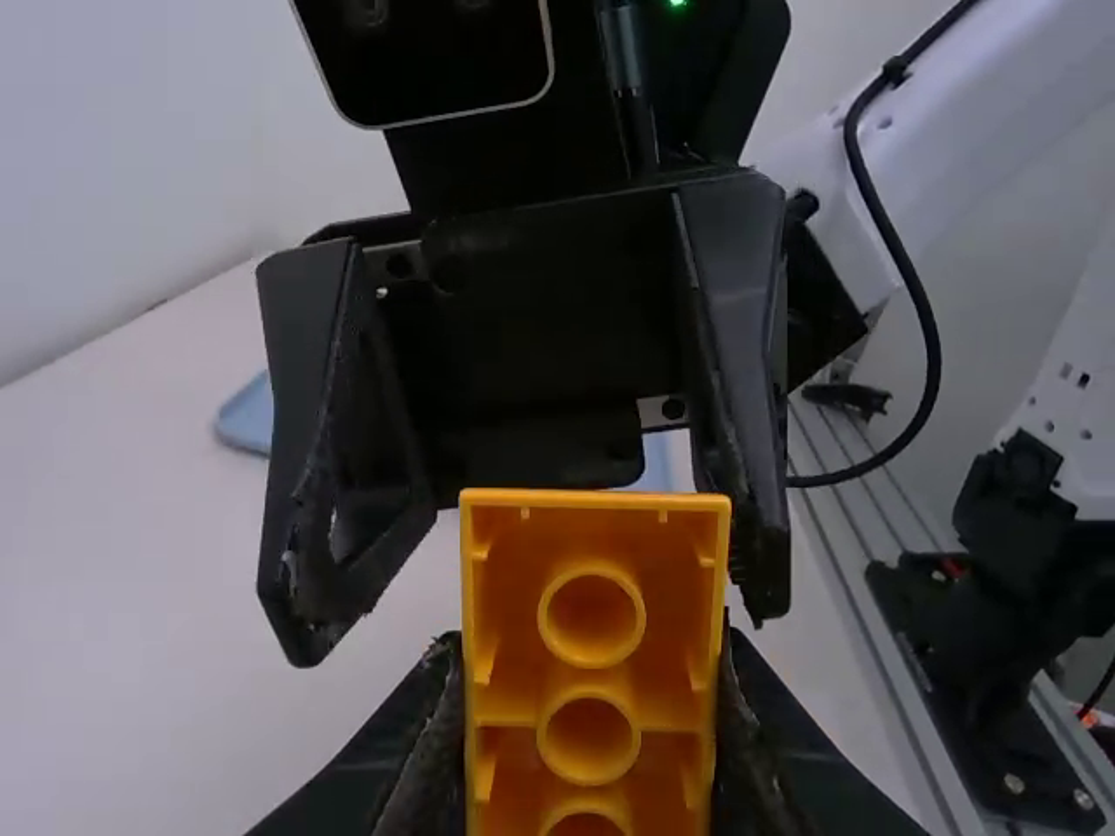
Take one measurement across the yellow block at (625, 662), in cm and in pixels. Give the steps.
Actual size ≈ 3.1 cm
Edges: (464, 662), (718, 662)
Size in pixels = 718 - 464 = 254 px
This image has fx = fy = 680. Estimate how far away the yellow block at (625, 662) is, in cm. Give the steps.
Depth = focal length * actual size / size in pixels = 680 * 3.1 / 254 = 8.3 cm
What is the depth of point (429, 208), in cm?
14.4
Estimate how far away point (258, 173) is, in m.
0.826
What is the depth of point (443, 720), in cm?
7.5
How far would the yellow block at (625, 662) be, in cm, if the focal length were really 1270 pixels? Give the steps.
Depth = focal length * actual size / size in pixels = 1270 * 3.1 / 254 = 15.5 cm
